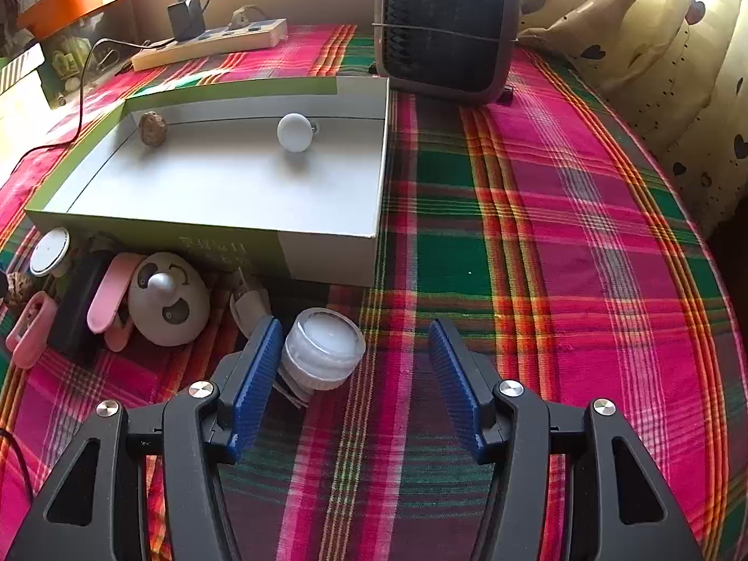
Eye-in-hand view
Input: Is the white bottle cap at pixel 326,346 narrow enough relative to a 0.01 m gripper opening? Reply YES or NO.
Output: NO
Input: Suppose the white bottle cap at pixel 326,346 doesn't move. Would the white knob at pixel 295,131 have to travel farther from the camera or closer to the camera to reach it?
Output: closer
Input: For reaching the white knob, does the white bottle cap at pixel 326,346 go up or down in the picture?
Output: up
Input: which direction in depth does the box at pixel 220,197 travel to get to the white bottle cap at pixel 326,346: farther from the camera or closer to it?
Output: closer
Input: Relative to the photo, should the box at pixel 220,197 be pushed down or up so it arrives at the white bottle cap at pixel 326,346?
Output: down
